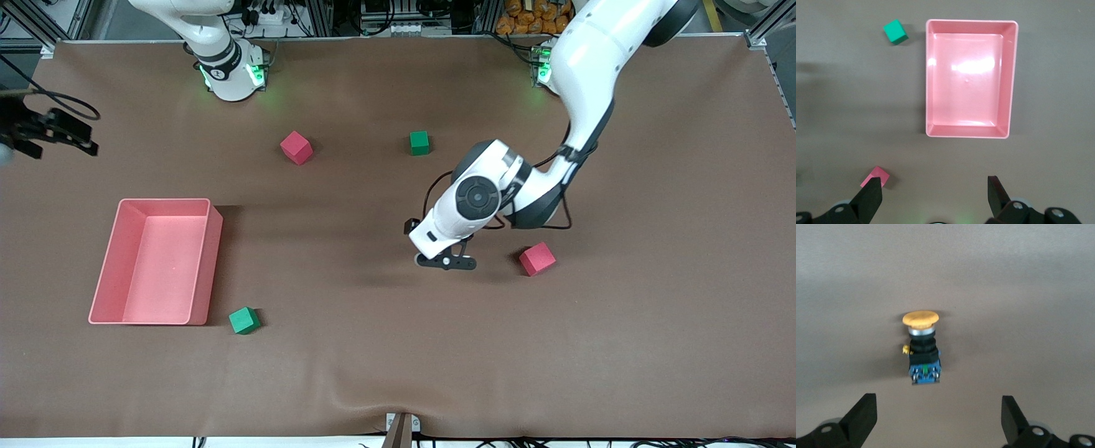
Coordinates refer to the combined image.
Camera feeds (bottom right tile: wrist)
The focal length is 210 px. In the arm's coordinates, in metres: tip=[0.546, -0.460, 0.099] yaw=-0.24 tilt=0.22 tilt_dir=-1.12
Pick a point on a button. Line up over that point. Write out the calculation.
Button: pixel (922, 352)
Going straight down, the gripper lands at: (933, 365)
Offset right in the picture: about -0.011 m
Offset up in the picture: about 0.016 m
Picture right, in the arm's axes = (cos(yaw), sin(yaw)) = (cos(-0.24), sin(-0.24)) = (0.971, -0.238)
Picture up, in the arm's axes = (-sin(yaw), cos(yaw)) = (0.238, 0.971)
Move = offset right * picture right + offset up * picture up = -0.011 * (0.971, -0.238) + 0.016 * (0.238, 0.971) = (-0.007, 0.018) m
Goal = tip + move = (0.546, -0.460) + (-0.007, 0.018) = (0.539, -0.442) m
Distance to move = sqrt((-0.007)^2 + 0.018^2) = 0.019 m
Lined up before moving (within 0.02 m)? 0.019 < 0.02, so yes
